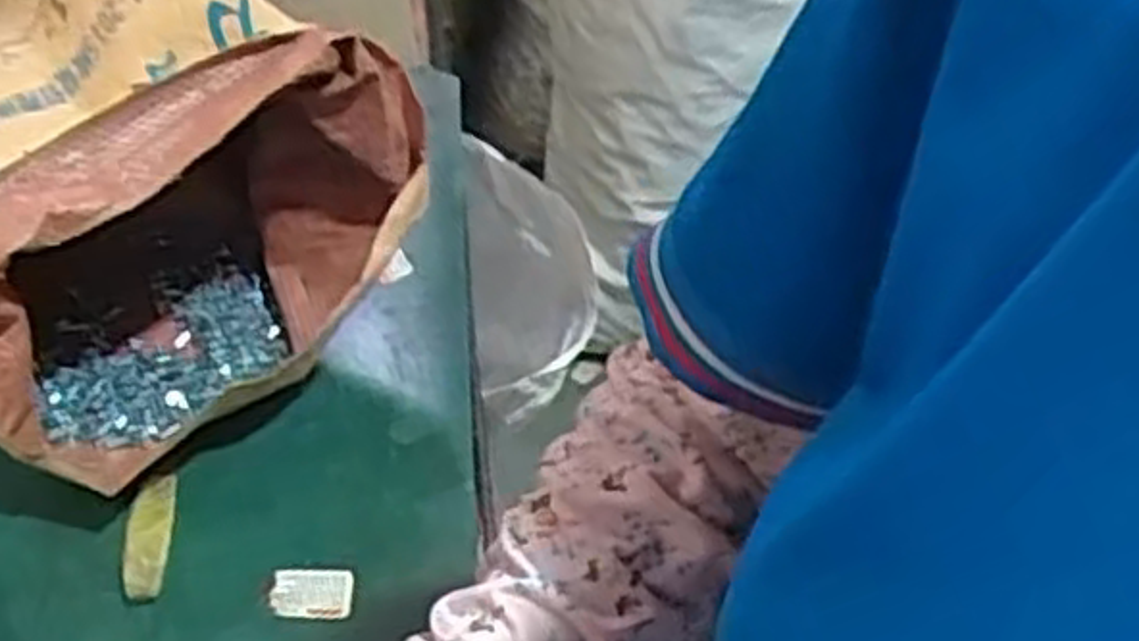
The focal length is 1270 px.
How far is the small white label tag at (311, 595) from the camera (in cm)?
66.5
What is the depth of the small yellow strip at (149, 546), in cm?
67.7
